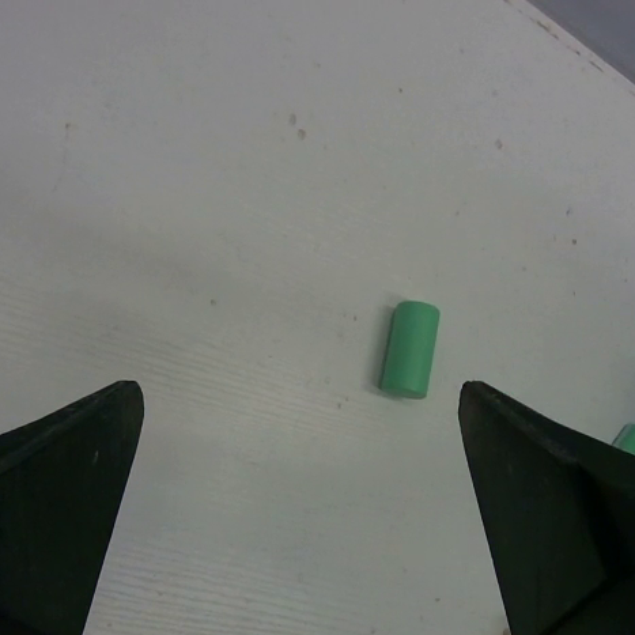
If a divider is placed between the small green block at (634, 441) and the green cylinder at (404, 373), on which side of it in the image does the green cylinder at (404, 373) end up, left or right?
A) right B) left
B
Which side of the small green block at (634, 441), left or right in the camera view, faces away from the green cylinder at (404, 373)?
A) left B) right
B
